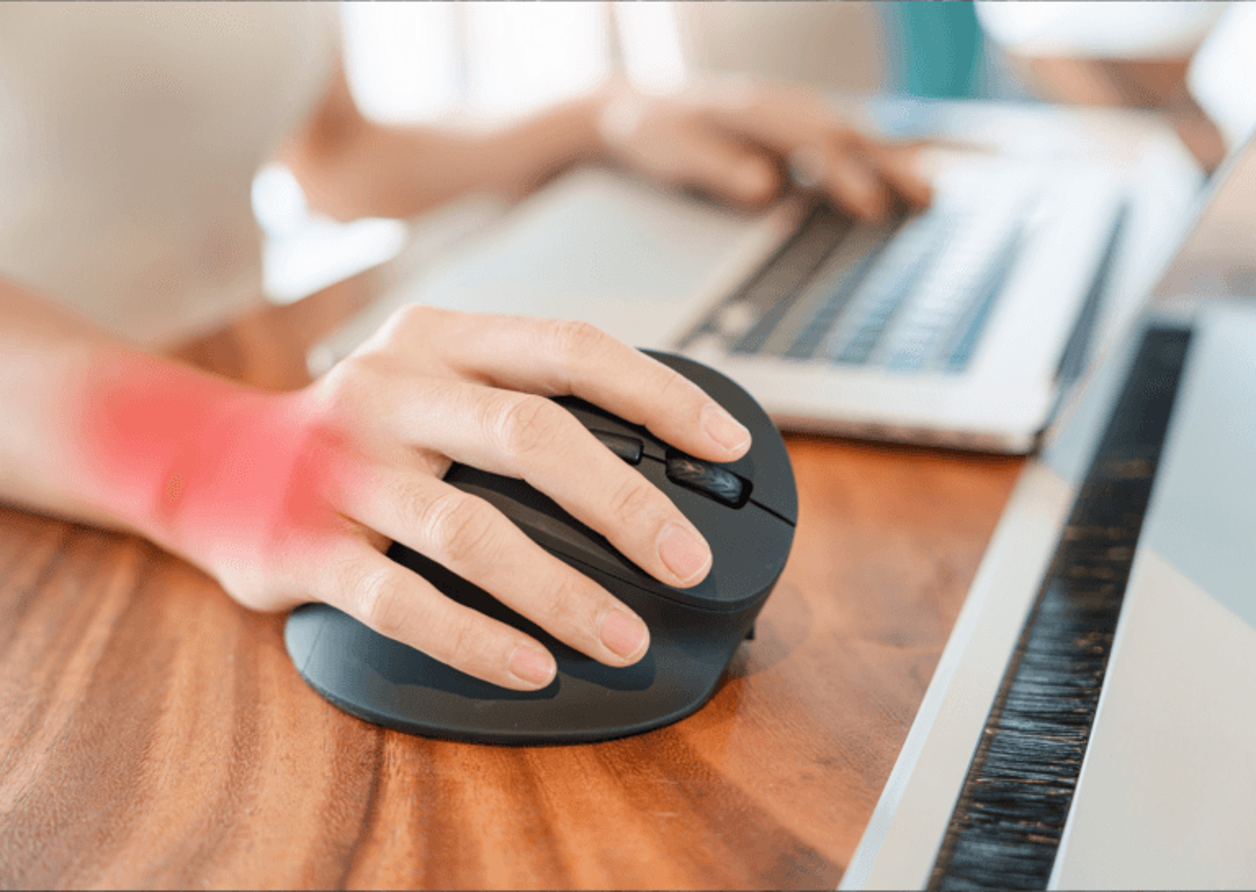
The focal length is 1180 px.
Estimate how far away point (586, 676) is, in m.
0.255
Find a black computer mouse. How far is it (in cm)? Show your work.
Location: (584, 683)
Edges: (354, 712), (795, 491)
Size in pixels = √((795 - 354)² + (712 - 491)²) = 493 px
Actual size ≈ 10.8 cm
Distance from the camera = focal length · actual size / size in pixels = 1180 · 10.8 / 493 = 25.8 cm
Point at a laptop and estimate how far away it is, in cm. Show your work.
Location: (816, 293)
Edges: (319, 346), (1098, 300)
Size in pixels = √((1098 - 319)² + (346 - 300)²) = 780 px
Actual size ≈ 29.4 cm
Distance from the camera = focal length · actual size / size in pixels = 1180 · 29.4 / 780 = 44.5 cm
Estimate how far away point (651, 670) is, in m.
0.257
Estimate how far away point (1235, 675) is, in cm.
25.5
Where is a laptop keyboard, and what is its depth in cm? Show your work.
Location: (874, 290)
Edges: (681, 342), (1014, 257)
Size in pixels = √((1014 - 681)² + (342 - 257)²) = 344 px
Actual size ≈ 12.9 cm
Distance from the camera = focal length · actual size / size in pixels = 1180 · 12.9 / 344 = 44.2 cm
